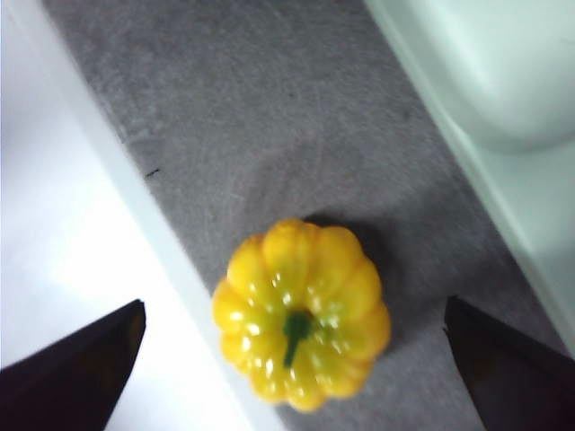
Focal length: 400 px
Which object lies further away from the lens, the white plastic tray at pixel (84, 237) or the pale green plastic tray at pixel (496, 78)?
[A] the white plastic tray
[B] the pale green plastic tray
A
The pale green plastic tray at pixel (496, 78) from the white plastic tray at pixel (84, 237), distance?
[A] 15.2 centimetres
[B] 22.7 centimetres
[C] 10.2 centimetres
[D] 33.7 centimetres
B
